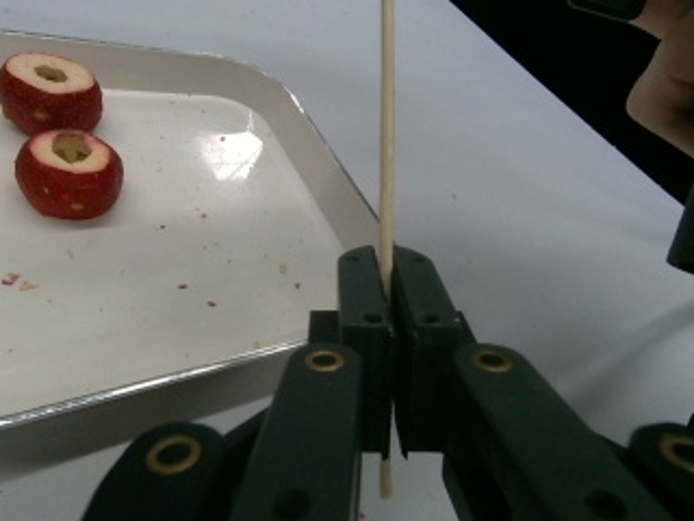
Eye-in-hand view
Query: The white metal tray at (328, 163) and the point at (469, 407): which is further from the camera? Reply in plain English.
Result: That would be the white metal tray at (328, 163).
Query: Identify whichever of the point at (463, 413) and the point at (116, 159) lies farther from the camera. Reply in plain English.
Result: The point at (116, 159) sits farther back.
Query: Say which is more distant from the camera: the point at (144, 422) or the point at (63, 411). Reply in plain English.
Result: It would be the point at (144, 422).
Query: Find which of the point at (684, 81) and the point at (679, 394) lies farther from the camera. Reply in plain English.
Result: It's the point at (679, 394).
